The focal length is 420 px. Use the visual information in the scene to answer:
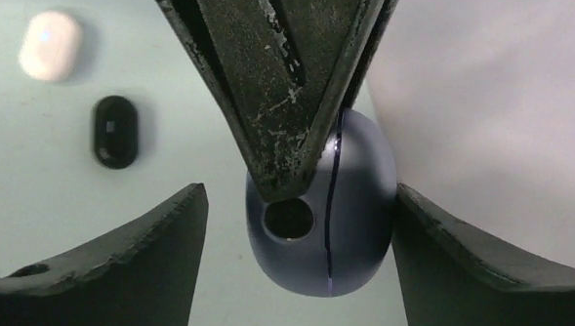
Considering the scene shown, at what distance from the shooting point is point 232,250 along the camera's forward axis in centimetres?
41.4

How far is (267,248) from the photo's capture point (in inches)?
5.35

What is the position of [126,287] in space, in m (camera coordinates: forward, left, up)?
(0.083, 0.031, -0.024)

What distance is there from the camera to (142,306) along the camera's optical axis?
91 millimetres

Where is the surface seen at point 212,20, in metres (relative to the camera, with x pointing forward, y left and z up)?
(0.104, 0.019, 0.036)

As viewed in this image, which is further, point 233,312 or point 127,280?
point 233,312

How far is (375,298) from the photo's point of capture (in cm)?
49.1

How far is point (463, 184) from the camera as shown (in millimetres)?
498

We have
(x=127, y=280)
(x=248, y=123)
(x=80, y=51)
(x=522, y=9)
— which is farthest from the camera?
(x=522, y=9)

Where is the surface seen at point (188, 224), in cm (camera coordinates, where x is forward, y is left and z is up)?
(12.7, 2.9, -1.8)

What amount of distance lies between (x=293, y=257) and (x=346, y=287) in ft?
0.064

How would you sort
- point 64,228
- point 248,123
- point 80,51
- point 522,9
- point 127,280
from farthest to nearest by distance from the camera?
point 522,9, point 80,51, point 64,228, point 248,123, point 127,280

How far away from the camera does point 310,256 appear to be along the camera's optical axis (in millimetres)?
129

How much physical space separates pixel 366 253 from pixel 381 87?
0.485 meters

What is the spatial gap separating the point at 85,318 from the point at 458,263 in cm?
6.8

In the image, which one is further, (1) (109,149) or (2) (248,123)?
(1) (109,149)

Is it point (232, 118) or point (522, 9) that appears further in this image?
point (522, 9)

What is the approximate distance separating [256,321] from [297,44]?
0.356 meters

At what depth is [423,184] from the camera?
0.543 meters

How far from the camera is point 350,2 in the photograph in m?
0.093

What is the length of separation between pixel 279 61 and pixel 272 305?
14.11 inches

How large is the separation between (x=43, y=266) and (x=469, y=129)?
48.3 centimetres

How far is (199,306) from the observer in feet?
1.256
